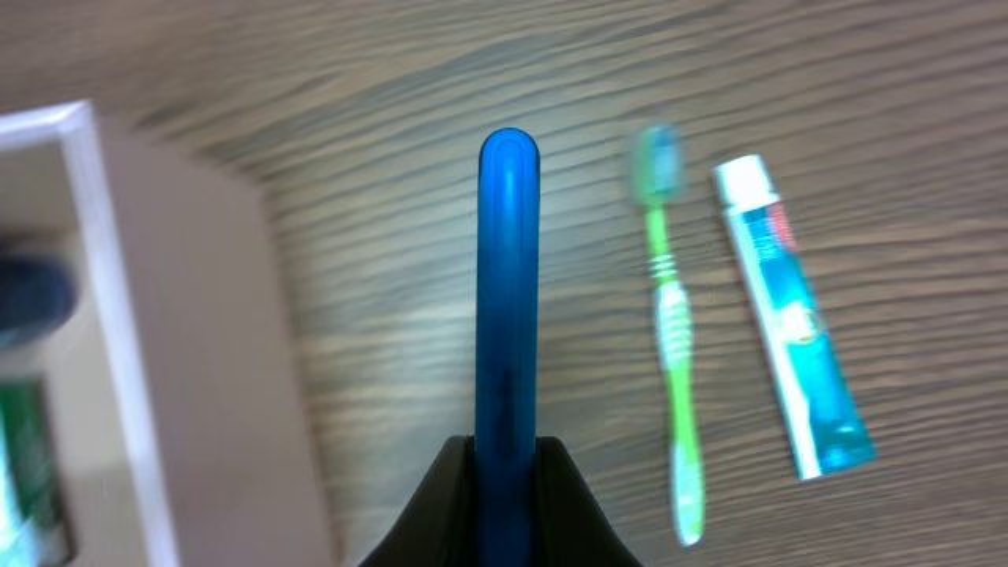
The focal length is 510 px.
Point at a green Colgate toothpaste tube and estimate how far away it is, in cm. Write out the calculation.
Pixel: (830, 441)
Opposite edges: (749, 157), (838, 470)
Size in pixels = √((838 - 749)² + (470 - 157)²) = 325 px
Real size ≈ 14.5 cm
Distance from the camera = focal length · real size / size in pixels = 510 · 14.5 / 325 = 22.8 cm
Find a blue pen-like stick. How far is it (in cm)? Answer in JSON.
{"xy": [509, 156], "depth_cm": 8.5}
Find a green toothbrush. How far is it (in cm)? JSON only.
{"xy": [655, 142], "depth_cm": 21.9}
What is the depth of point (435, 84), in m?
0.241
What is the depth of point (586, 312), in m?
0.236
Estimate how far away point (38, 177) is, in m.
0.177
